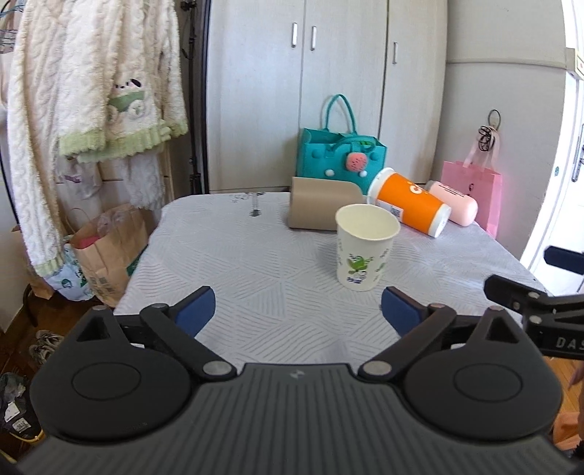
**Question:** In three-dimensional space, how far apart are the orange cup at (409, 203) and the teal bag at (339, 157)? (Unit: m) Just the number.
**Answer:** 0.470

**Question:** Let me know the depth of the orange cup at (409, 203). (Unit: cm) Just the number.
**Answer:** 41.6

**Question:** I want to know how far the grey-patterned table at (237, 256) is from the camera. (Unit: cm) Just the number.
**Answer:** 33.9

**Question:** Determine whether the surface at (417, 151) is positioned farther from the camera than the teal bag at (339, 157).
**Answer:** Yes

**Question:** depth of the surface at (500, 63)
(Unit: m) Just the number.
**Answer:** 0.680

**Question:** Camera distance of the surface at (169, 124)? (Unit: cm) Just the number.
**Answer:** 78.0

